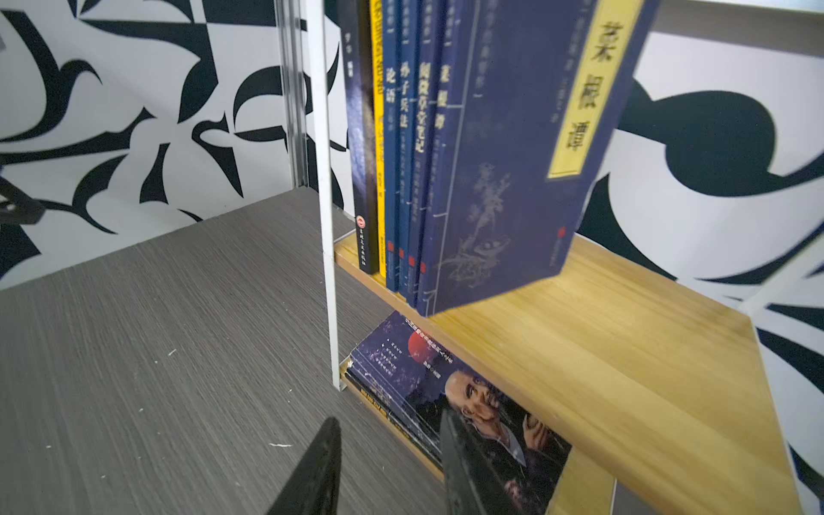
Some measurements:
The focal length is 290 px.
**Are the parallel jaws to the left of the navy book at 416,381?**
Yep

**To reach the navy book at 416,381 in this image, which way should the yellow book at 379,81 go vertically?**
down

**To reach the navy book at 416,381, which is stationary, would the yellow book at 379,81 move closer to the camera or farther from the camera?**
farther

